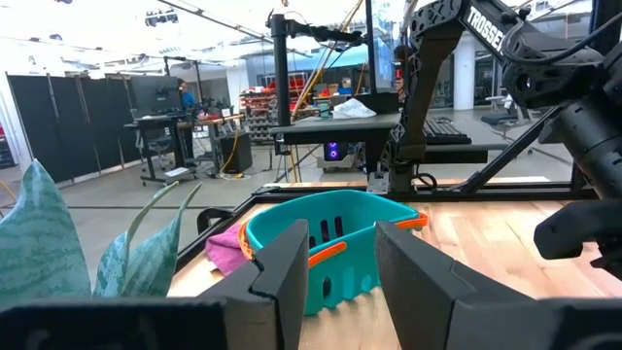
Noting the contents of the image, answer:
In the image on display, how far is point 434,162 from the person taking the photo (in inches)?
33.14

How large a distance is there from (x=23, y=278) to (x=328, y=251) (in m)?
0.238

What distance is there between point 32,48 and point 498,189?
216.55 inches

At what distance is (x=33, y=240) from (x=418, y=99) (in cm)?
57.8

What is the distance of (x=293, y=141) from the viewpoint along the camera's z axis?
1094 mm

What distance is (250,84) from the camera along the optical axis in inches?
196.95

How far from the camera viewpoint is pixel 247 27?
4.699 meters

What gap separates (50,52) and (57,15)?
49.9 cm

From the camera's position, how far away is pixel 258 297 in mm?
58

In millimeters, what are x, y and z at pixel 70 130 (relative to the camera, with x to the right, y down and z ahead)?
(-3059, -597, 3914)

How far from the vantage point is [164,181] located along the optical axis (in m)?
3.679

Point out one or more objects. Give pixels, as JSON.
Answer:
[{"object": "tupperware", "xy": [321, 242]}]

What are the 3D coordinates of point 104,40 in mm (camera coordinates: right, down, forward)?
(-2959, -1950, 4401)

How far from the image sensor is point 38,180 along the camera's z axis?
198 mm

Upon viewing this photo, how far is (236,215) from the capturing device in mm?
680

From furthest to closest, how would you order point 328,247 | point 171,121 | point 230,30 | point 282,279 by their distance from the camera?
point 230,30, point 171,121, point 328,247, point 282,279

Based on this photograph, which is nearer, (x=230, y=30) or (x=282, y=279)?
(x=282, y=279)

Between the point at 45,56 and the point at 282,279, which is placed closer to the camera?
the point at 282,279
